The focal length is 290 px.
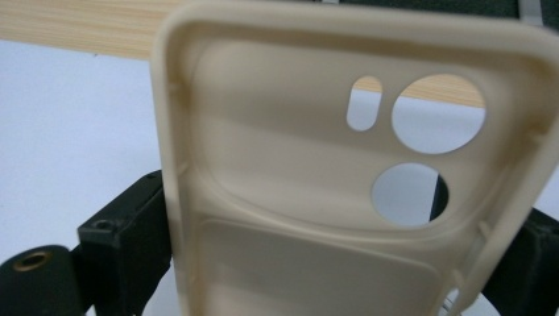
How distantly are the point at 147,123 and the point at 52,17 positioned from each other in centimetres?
16.3

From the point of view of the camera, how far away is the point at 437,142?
0.182 meters

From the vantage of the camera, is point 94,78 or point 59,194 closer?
point 59,194

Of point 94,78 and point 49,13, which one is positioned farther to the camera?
point 49,13

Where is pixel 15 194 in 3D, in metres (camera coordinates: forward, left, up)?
(0.195, 0.181, -0.025)

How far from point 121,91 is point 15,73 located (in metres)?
0.101

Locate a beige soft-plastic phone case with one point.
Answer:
[343, 173]

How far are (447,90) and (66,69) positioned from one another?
0.293 metres

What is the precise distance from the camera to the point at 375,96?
199mm

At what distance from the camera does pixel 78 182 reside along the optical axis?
19.4 centimetres

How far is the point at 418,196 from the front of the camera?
0.566 ft

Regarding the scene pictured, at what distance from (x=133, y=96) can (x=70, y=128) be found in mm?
51

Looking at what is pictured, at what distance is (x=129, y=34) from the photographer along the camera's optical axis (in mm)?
246

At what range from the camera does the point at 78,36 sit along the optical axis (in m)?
0.248

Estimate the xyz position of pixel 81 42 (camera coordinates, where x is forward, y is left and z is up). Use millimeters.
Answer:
(244, 170, 99)

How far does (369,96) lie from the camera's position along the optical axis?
0.199 m

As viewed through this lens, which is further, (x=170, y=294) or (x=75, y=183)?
(x=75, y=183)

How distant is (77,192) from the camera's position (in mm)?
191
